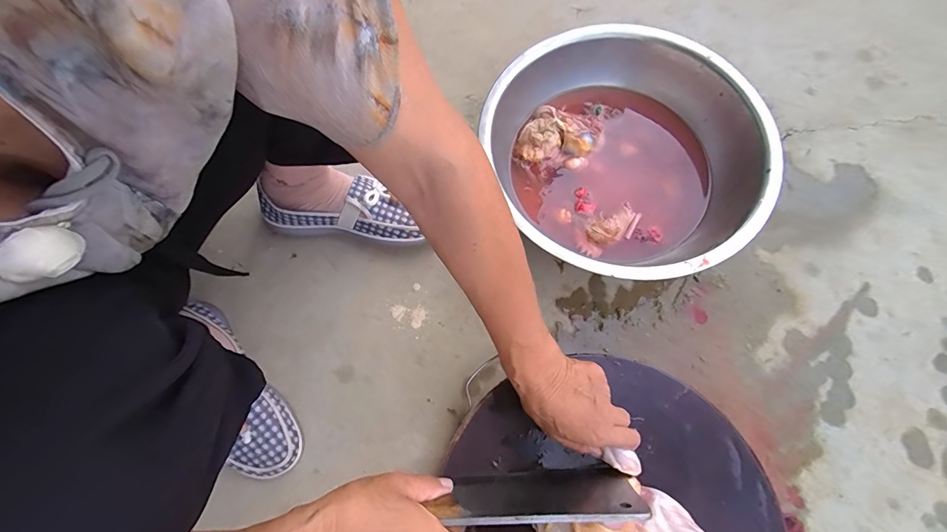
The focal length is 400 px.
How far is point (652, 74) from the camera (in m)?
0.481
